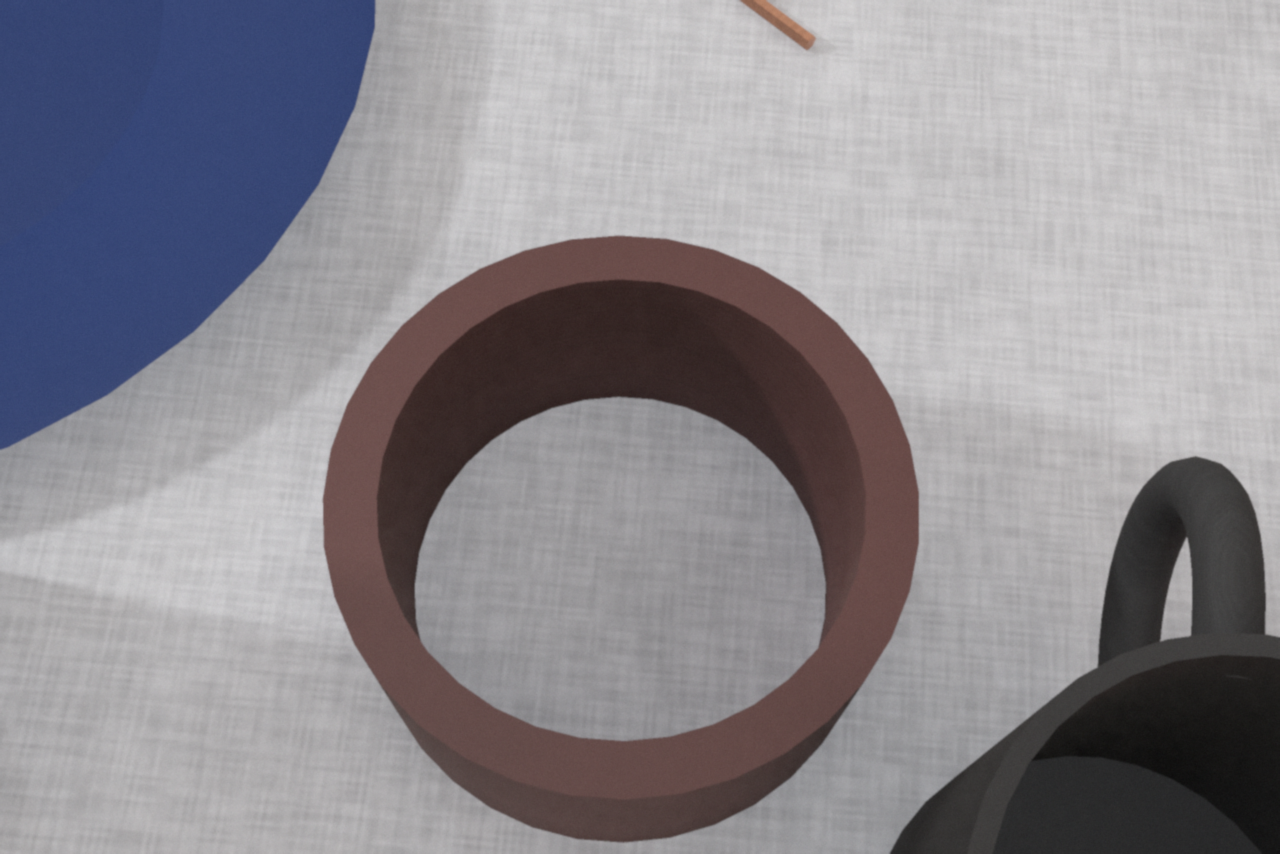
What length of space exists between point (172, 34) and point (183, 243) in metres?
0.06

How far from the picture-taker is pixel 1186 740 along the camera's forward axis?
239 millimetres

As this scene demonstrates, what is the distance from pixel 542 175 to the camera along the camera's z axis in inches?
12.20

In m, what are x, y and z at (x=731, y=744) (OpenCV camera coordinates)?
(0.013, 0.046, 0.217)

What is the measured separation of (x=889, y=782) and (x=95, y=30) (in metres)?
0.22

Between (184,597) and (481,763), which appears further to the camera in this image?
(184,597)

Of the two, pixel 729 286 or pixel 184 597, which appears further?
pixel 184 597

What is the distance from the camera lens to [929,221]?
12.09 inches

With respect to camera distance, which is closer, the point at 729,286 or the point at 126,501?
the point at 729,286

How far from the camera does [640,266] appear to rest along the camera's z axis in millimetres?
247

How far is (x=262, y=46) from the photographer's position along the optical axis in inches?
12.10

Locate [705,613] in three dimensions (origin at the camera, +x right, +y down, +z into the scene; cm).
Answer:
(1.2, 3.4, 27.4)

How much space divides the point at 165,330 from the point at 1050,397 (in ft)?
0.56

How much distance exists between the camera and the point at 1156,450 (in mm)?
288

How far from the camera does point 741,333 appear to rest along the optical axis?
0.826ft

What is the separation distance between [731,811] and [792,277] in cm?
10.8

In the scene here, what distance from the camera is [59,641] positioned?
0.886 feet
